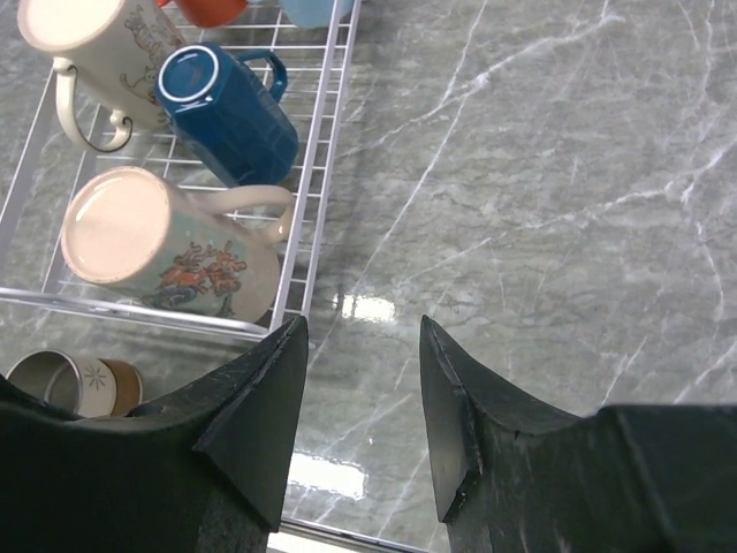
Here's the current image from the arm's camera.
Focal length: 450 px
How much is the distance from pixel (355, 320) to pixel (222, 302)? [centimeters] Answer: 13 cm
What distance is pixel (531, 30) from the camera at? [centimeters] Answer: 46 cm
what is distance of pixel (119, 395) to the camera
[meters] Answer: 0.40 m
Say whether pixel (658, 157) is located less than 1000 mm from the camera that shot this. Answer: yes
